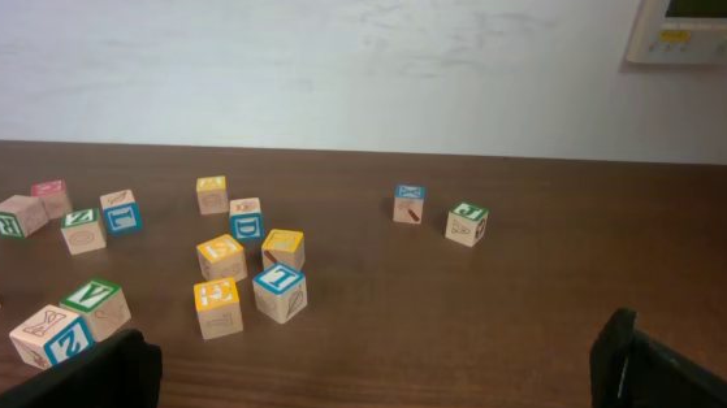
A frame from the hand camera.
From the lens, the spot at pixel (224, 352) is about 302 millimetres away.
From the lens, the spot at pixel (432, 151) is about 630 millimetres away.
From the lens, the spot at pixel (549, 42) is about 551 millimetres away.
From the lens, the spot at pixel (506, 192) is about 533 millimetres away.
